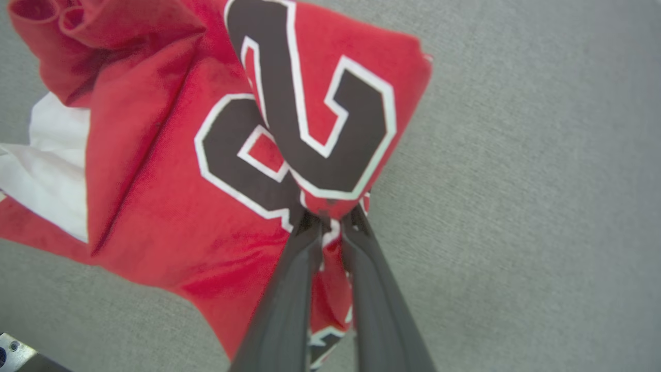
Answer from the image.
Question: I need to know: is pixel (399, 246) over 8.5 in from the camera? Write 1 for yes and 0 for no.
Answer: 0

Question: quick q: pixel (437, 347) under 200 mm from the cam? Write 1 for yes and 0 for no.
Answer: 1

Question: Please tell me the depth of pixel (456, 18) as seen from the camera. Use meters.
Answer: Roughly 0.172 m from the viewpoint.

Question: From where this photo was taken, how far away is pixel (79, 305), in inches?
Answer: Depth: 5.5 in.

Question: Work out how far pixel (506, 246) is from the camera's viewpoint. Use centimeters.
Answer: The camera is 15.7 cm from pixel (506, 246).

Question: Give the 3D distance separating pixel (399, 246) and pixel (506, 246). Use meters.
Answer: Approximately 0.070 m.

